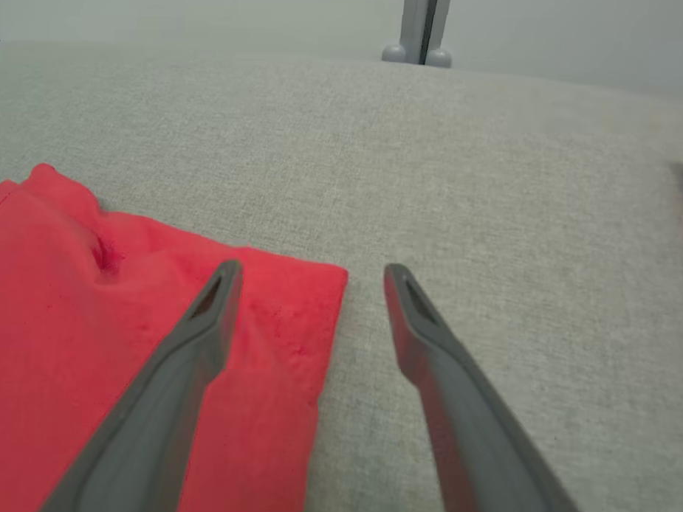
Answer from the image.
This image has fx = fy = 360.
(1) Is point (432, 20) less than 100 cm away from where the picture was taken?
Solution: Yes.
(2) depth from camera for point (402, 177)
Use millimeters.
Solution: Approximately 226 mm.
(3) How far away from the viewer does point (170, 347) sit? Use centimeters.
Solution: Approximately 7.4 cm.
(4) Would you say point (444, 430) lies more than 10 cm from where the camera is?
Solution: No.
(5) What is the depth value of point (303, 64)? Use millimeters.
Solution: Approximately 331 mm.
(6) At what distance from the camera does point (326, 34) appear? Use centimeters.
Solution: Approximately 58.5 cm.
